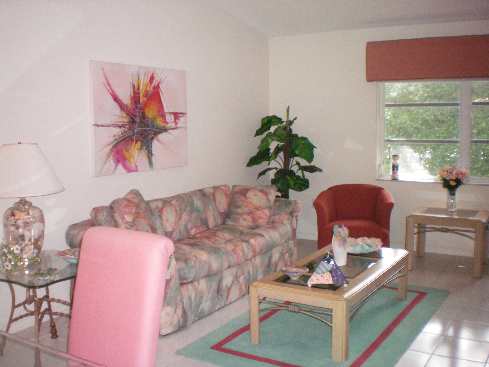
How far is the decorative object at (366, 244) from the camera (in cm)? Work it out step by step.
Edge pixels: (347, 245), (382, 244)
Physical span ≈ 28.6 cm
Span in the image = √((382 − 347)² + (245 − 244)²) = 35 px
Focal length ≈ 540 px
Distance = focal length × physical span ÷ span in the image = 540 × 28.6 ÷ 35 = 441.3 cm
